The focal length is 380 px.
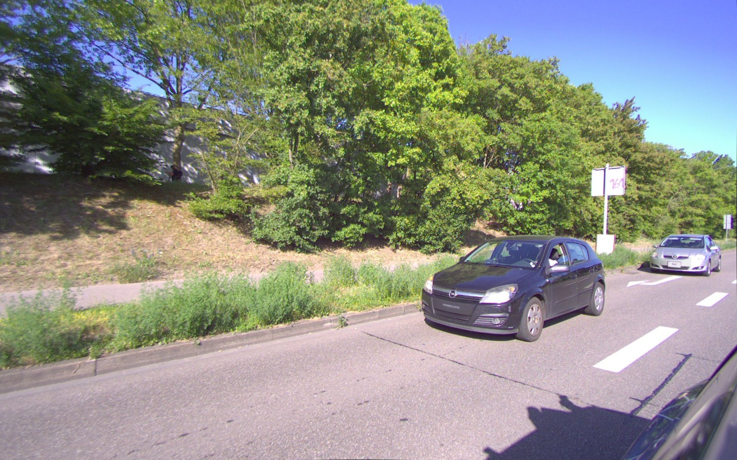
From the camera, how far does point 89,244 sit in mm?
8845

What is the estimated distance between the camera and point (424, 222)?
14.2m

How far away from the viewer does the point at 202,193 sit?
13462 millimetres

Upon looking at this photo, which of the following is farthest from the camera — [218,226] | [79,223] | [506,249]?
[218,226]

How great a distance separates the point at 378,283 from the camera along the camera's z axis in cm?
684

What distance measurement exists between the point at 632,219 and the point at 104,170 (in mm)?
35519

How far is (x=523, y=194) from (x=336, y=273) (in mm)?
15571

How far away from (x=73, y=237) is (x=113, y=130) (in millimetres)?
3039

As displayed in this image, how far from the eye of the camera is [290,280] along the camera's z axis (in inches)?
236

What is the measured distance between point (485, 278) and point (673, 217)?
49.0 metres

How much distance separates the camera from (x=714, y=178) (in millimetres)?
50886

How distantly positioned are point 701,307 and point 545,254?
14.2 feet

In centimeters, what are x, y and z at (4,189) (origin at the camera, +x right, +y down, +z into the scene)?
(-917, -89, 972)

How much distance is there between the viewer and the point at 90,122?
9.73m

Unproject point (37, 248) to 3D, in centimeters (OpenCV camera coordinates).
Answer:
(-696, 47, 812)

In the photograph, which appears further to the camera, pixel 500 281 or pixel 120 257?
pixel 120 257

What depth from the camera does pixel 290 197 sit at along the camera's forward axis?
1079 centimetres

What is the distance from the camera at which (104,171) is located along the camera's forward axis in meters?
10.5

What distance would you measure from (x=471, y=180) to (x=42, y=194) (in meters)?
14.3

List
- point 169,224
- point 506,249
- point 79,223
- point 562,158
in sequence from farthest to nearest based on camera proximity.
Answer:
point 562,158, point 169,224, point 79,223, point 506,249

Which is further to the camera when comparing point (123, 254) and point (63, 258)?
point (123, 254)

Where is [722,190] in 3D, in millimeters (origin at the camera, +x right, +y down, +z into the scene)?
(47672, -4464, 50608)

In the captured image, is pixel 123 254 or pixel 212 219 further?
pixel 212 219
